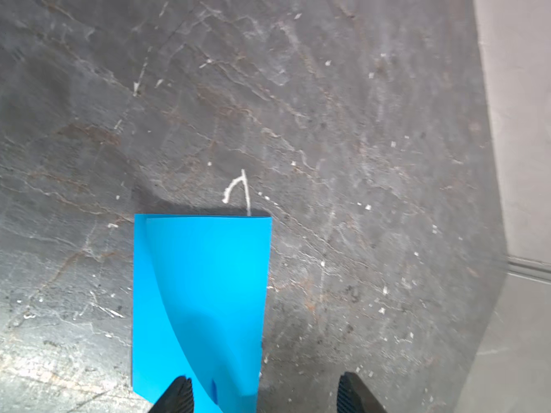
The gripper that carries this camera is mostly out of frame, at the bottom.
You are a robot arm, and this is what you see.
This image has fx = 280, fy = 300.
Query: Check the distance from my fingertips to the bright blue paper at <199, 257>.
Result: That's about 104 mm.
